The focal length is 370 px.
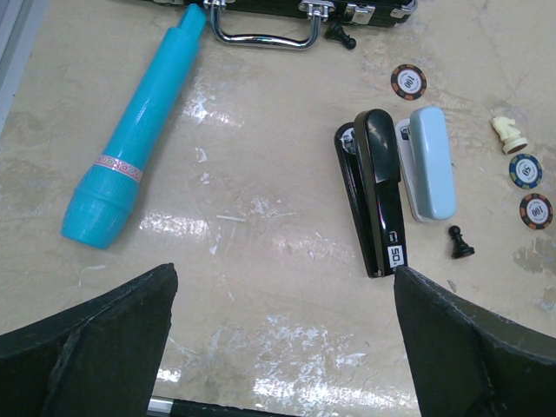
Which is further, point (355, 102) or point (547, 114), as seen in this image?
point (547, 114)

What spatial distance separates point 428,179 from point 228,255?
194mm

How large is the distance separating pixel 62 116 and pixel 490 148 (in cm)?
42.3

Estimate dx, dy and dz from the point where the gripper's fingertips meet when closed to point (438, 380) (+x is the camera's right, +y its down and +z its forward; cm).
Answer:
(4.1, 2.2, -4.9)

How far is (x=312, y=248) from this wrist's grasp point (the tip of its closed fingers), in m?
0.204

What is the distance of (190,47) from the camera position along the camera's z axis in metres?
0.341

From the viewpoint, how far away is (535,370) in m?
0.057

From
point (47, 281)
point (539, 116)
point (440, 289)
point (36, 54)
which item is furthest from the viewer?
point (539, 116)

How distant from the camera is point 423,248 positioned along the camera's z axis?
0.363 meters

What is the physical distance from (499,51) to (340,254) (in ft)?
0.987

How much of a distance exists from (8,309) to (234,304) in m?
0.180

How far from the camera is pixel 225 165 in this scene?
353mm

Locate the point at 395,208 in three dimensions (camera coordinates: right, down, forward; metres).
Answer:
(0.101, 0.000, 0.313)

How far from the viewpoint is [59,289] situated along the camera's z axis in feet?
1.053

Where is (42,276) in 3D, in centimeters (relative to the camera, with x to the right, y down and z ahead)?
(-19.5, 5.7, 32.1)

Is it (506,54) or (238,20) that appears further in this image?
(506,54)

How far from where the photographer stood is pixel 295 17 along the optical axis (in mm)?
381

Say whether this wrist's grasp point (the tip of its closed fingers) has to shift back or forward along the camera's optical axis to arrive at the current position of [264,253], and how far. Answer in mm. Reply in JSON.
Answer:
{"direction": "forward", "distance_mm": 197}

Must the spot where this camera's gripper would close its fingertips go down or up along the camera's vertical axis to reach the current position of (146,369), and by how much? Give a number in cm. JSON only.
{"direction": "down", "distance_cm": 2.6}

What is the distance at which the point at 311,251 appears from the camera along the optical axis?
1.148 ft

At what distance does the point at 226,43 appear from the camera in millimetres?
369

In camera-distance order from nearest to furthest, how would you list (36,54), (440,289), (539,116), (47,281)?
(440,289) → (47,281) → (36,54) → (539,116)

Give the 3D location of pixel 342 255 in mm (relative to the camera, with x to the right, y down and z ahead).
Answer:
(62, 45, 353)

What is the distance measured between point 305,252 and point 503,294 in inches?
8.36

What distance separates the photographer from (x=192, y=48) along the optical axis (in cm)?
34.3

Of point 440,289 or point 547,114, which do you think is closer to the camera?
point 440,289

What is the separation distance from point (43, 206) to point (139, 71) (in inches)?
5.74
